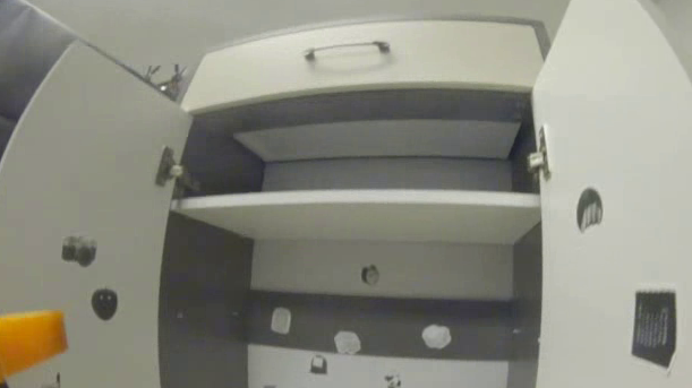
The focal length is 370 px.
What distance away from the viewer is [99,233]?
35.5cm

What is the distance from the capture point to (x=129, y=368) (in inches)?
13.96

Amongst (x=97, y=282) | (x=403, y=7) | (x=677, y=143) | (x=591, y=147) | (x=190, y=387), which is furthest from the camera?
(x=403, y=7)

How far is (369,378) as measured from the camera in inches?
22.19

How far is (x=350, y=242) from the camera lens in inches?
26.59

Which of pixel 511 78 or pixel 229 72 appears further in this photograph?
pixel 229 72

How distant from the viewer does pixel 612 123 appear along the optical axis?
0.187 metres

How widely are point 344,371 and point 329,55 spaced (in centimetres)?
58.7

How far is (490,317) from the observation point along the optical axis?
1.810ft

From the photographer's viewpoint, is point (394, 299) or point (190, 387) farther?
point (394, 299)

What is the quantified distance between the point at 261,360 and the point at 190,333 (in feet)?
0.640

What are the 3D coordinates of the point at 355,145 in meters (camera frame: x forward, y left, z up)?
(0.645, -0.014, 0.099)

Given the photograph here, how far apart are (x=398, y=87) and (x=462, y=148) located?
0.224 metres

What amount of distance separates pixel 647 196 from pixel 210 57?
0.642m

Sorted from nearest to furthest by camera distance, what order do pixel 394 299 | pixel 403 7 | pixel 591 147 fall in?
pixel 591 147 < pixel 394 299 < pixel 403 7

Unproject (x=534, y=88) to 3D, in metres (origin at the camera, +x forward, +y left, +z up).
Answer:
(0.382, -0.212, 0.156)

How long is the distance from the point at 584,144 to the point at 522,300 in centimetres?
33.9

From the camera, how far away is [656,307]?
0.383ft

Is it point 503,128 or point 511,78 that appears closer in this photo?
point 511,78

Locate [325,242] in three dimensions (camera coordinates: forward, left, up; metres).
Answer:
(0.688, 0.039, -0.104)

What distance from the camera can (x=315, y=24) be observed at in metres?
0.529

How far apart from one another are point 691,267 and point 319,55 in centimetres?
49.9

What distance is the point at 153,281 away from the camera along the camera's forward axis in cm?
44.0
